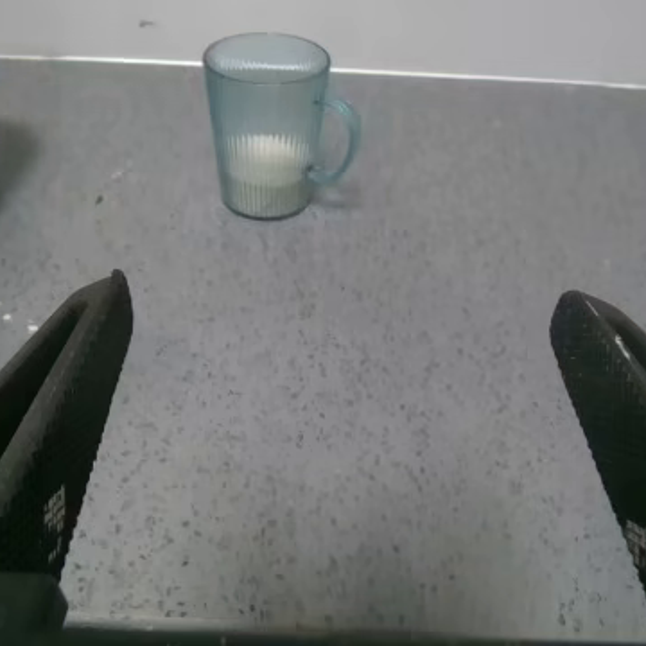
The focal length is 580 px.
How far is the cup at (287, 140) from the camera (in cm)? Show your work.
True size ≈ 12.9 cm
Endpoints: (274, 34), (297, 212)
Apparent size = √((297 - 274)² + (212 - 34)²) = 179 px
Depth = focal length × true size / apparent size = 580 × 12.9 / 179 = 41.8 cm
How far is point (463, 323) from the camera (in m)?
0.371
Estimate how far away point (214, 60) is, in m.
0.411
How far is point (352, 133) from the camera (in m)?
0.435
